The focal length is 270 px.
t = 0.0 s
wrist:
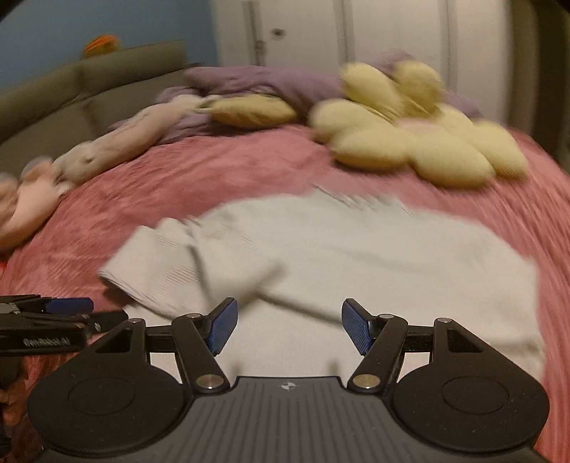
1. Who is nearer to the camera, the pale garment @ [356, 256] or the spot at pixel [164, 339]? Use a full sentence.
When the pale garment @ [356, 256] and the spot at pixel [164, 339] are compared by distance to the camera, the closer is the spot at pixel [164, 339].
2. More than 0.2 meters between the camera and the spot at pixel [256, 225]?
Yes
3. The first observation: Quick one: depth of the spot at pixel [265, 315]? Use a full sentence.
Along the camera's viewing axis, the spot at pixel [265, 315] is 0.224 meters out.
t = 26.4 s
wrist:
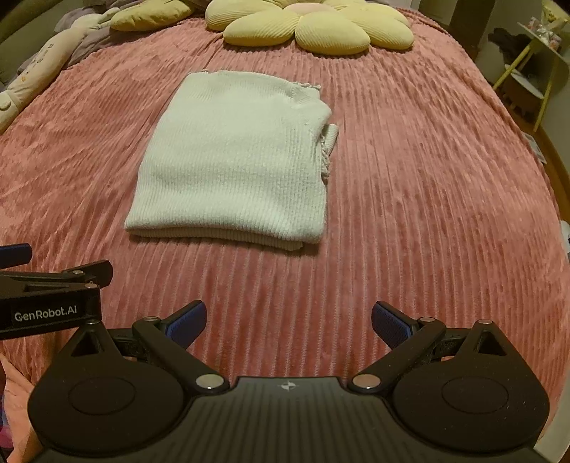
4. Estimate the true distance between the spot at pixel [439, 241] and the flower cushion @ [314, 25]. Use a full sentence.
As the crow flies, the spot at pixel [439, 241] to the flower cushion @ [314, 25] is 0.475 meters.
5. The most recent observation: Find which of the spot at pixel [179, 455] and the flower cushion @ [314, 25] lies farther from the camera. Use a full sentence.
Between the spot at pixel [179, 455] and the flower cushion @ [314, 25], the one lying at greater depth is the flower cushion @ [314, 25].
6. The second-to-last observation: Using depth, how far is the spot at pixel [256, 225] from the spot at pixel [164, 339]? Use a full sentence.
The distance of the spot at pixel [256, 225] from the spot at pixel [164, 339] is about 0.261 meters.
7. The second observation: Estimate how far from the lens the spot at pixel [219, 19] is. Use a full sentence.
The spot at pixel [219, 19] lies at roughly 0.466 meters from the camera.
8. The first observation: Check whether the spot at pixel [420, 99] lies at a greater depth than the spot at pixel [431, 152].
Yes
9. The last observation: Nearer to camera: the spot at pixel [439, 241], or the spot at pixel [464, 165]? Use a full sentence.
Comparing the spot at pixel [439, 241] with the spot at pixel [464, 165], the nearer to the camera is the spot at pixel [439, 241].
